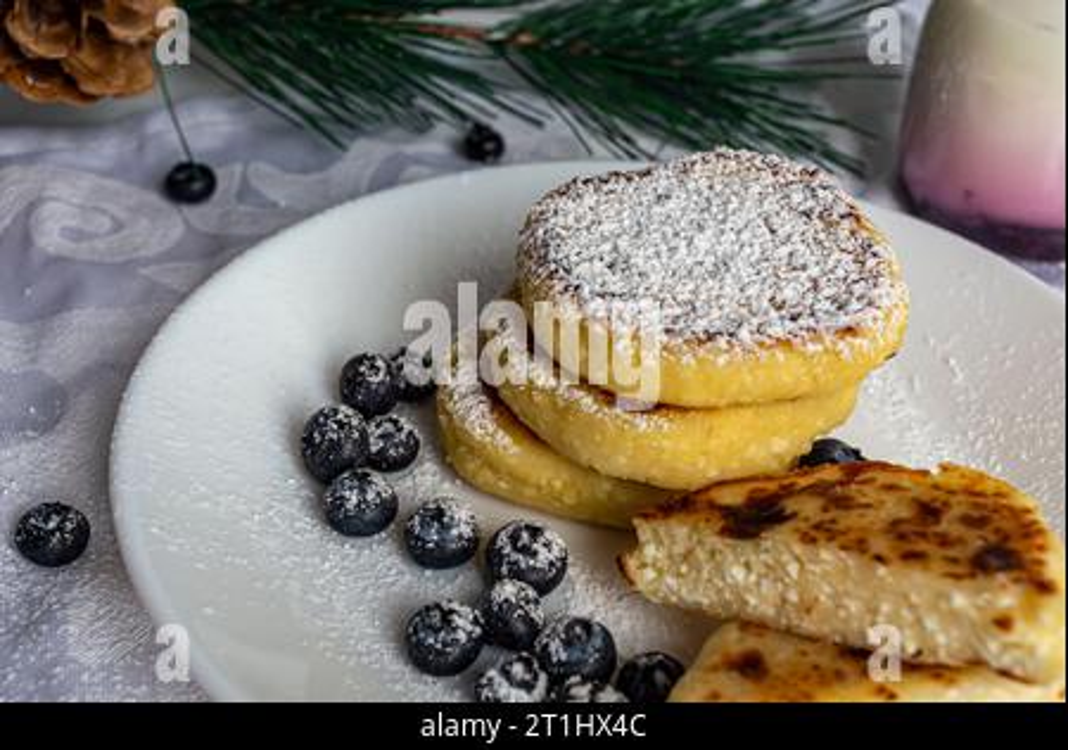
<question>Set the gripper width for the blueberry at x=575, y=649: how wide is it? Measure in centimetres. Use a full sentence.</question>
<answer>To fit around the blueberry at x=575, y=649, the fingers should spread 1.4 centimetres.</answer>
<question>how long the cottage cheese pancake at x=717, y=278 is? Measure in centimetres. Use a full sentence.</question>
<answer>The estimated length of the cottage cheese pancake at x=717, y=278 is 7.4 centimetres.</answer>
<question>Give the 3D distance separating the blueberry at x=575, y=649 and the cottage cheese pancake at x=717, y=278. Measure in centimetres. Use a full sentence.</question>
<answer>The segment joining the blueberry at x=575, y=649 and the cottage cheese pancake at x=717, y=278 has a length of 7.8 centimetres.</answer>
